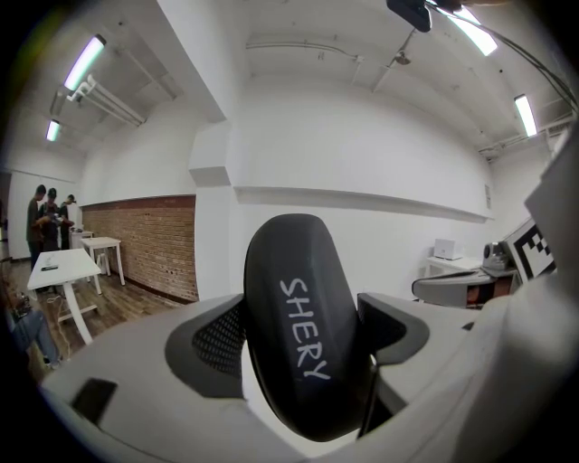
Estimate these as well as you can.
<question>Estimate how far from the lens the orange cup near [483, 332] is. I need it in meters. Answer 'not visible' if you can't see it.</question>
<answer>not visible</answer>
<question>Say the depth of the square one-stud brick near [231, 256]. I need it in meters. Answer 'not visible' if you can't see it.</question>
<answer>not visible</answer>
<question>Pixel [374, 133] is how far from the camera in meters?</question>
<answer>1.087 meters from the camera.</answer>
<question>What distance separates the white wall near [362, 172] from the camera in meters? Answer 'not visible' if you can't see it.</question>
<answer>Approximately 1.116 meters.</answer>
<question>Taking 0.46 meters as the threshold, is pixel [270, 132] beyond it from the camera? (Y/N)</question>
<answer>Y.</answer>
